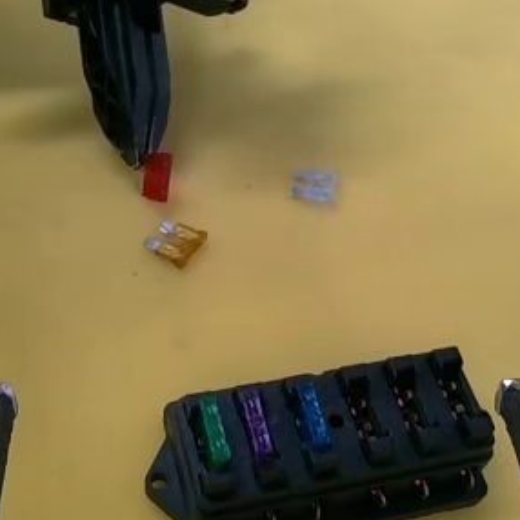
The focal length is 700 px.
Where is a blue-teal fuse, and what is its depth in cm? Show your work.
Location: (315, 430)
Opposite edges: (299, 385), (323, 450)
Apparent size = √((323 - 299)² + (450 - 385)²) = 69 px
True size ≈ 2.1 cm
Depth = focal length · true size / apparent size = 700 · 2.1 / 69 = 21.3 cm
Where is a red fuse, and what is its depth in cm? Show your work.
Location: (157, 166)
Opposite edges: (155, 200), (159, 153)
Apparent size = √((159 - 155)² + (200 - 153)²) = 47 px
True size ≈ 1.9 cm
Depth = focal length · true size / apparent size = 700 · 1.9 / 47 = 28.3 cm
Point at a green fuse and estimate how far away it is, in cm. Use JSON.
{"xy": [210, 417], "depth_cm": 19.9}
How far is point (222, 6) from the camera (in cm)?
29.2
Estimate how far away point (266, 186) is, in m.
0.28
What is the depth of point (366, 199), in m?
0.28
